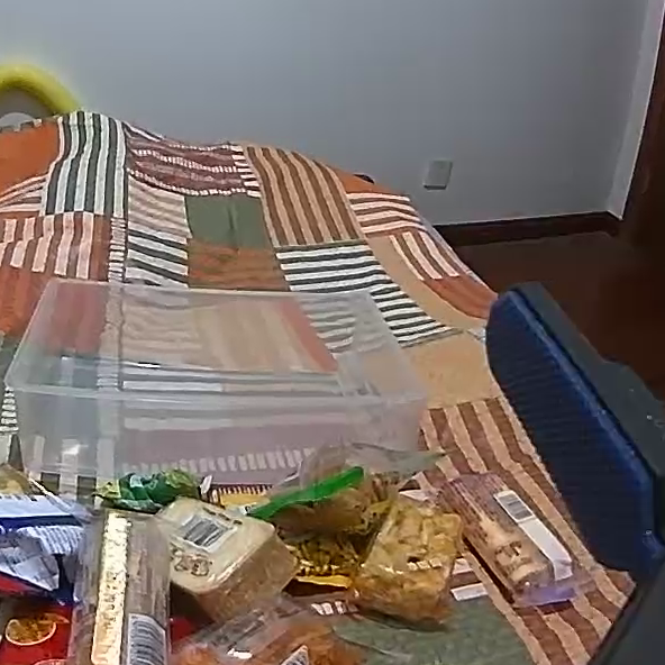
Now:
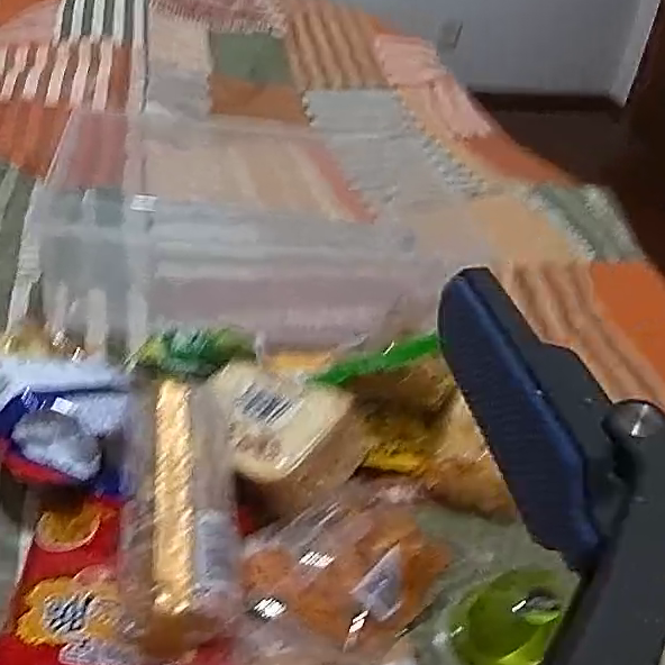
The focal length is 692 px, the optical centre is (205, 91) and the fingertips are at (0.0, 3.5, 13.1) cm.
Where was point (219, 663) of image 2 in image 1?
out of view
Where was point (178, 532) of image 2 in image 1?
[112, 629]
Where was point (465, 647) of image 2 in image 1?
out of view
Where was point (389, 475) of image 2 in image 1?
[324, 591]
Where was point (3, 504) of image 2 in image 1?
out of view
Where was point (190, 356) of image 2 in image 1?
[142, 494]
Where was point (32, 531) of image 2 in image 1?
[1, 633]
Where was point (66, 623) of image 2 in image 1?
out of view
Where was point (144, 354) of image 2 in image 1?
[105, 494]
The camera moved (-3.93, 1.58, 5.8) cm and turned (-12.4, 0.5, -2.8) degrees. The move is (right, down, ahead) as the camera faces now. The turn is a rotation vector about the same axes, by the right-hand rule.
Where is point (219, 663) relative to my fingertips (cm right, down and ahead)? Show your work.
Same point in image 1: out of view, so can't triangulate
Estimated depth ≈ 17.6 cm
Right of the camera ≈ 0.5 cm
Down from the camera ≈ 19.5 cm
From the fingertips = (right, down, depth) − fingertips = (0.5, 19.5, 17.6) − (0.0, 3.5, 13.1) = (0.5, 16.0, 4.5) cm
Between the fingers? no
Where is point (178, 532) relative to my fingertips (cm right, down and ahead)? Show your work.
Same point in image 1: (112, 629)
Lens distortion: too large to triangulate
Estimated depth ≈ 19.6 cm
Right of the camera ≈ -0.9 cm
Down from the camera ≈ 14.7 cm
From the fingertips = (right, down, depth) − fingertips = (-0.9, 14.7, 19.6) − (0.0, 3.5, 13.1) = (-0.9, 11.2, 6.5) cm
Between the fingers? no
